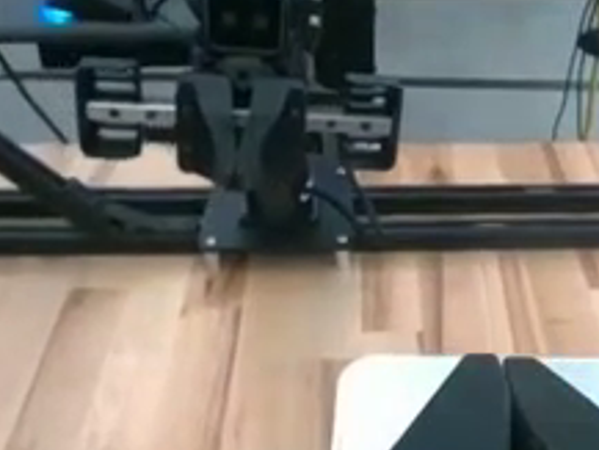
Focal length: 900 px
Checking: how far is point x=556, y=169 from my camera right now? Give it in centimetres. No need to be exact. 84 cm.
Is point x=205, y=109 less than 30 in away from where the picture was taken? Yes
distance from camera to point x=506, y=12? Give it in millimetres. 3344 mm or so.
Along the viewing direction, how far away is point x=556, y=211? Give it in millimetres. Point x=556, y=211 sits about 776 mm away.
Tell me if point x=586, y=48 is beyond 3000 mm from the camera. No
